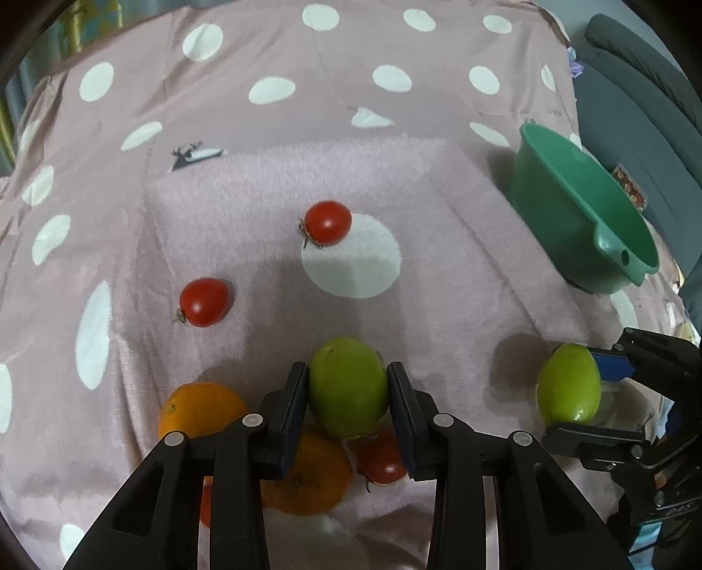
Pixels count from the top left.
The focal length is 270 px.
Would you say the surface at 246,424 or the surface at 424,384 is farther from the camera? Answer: surface at 424,384
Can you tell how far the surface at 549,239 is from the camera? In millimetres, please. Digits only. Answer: 180
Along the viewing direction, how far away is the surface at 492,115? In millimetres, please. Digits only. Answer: 356
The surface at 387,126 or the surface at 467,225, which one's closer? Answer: surface at 467,225
